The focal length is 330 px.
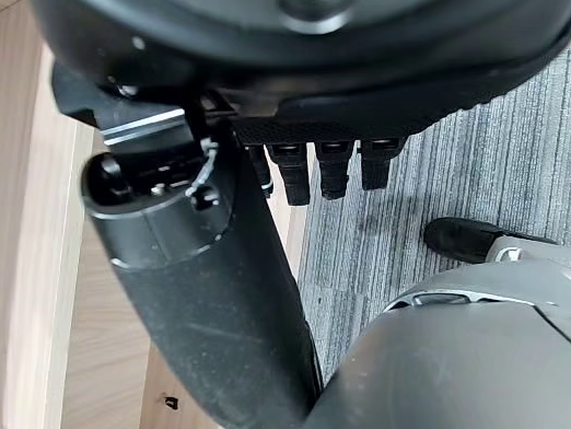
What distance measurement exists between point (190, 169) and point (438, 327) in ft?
0.19

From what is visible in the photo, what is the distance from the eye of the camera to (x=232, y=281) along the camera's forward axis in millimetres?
63

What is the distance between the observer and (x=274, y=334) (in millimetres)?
71

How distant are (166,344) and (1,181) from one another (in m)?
0.43

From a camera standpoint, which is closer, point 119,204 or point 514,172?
point 119,204

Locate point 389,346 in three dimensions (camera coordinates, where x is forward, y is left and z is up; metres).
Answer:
(0.067, -0.021, -0.027)

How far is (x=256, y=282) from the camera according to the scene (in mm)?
66

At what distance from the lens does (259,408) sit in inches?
3.05

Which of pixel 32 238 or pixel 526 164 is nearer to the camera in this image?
pixel 32 238

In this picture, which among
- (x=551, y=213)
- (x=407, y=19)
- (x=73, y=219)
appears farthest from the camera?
(x=551, y=213)

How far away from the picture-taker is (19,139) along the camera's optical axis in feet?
1.17

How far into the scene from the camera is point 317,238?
2.196 ft

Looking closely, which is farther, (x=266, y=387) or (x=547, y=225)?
(x=547, y=225)

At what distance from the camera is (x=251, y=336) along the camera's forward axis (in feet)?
0.23

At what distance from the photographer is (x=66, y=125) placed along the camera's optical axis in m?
0.31

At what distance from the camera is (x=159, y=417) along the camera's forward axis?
2.255ft

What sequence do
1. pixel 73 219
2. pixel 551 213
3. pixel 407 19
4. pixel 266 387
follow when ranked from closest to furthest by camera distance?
1. pixel 407 19
2. pixel 266 387
3. pixel 73 219
4. pixel 551 213

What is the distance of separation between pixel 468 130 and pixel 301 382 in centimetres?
57.9

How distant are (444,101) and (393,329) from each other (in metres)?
0.05

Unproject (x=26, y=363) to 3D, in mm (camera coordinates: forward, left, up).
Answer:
(329, 254, -147)

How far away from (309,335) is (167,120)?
2.44 inches

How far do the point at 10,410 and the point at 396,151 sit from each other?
44.9cm

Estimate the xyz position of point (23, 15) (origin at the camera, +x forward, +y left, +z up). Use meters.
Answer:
(0.362, 0.276, 0.209)
